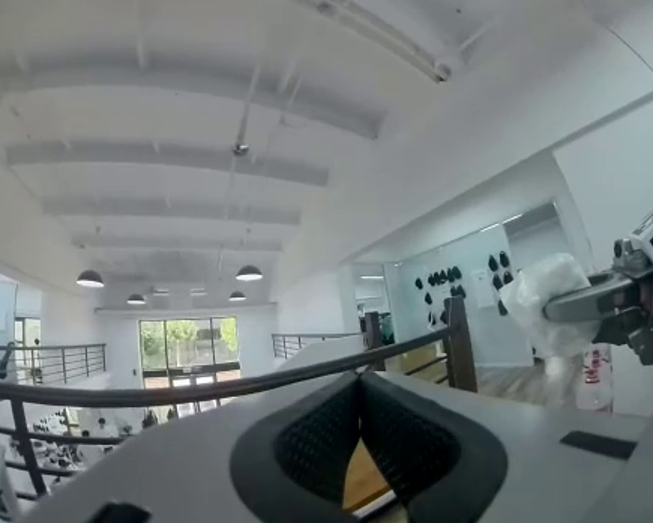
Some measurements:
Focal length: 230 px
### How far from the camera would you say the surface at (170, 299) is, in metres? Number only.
5.800

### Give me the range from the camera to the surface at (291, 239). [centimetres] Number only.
551.9

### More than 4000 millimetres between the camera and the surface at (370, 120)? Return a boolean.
False

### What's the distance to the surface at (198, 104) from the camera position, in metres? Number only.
2.128

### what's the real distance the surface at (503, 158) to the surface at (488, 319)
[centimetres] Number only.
269.1

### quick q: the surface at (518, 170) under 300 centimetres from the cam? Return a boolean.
True

